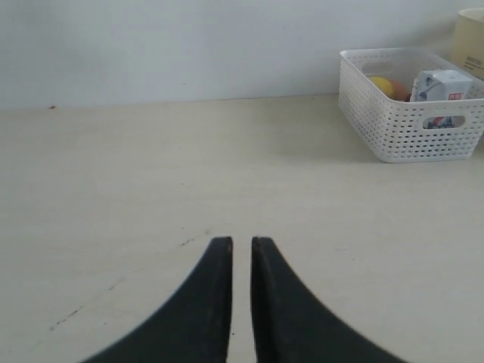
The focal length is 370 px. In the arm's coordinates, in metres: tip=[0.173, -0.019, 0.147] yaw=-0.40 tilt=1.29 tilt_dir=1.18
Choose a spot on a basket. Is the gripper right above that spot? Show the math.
Basket: at (408, 128)
Going straight down, the gripper lands: below the picture
Gap right in the picture ≈ 0.203 m
Gap up in the picture ≈ 0.324 m
Picture right, in the arm's axes = (cos(yaw), sin(yaw)) = (cos(-0.40), sin(-0.40)) = (0.921, -0.389)
Picture up, in the arm's axes = (-sin(yaw), cos(yaw)) = (0.389, 0.921)
Move = gap right × picture right + gap up × picture up = 0.203 × (0.921, -0.389) + 0.324 × (0.389, 0.921) = (0.313, 0.219) m
New position = tip + move = (0.173, -0.019) + (0.313, 0.219) = (0.486, 0.200) m
Distance to move = √(0.313² + 0.219²) = 0.382 m
Lined up (within 0.02 m)? 0.382 ≥ 0.02, so no
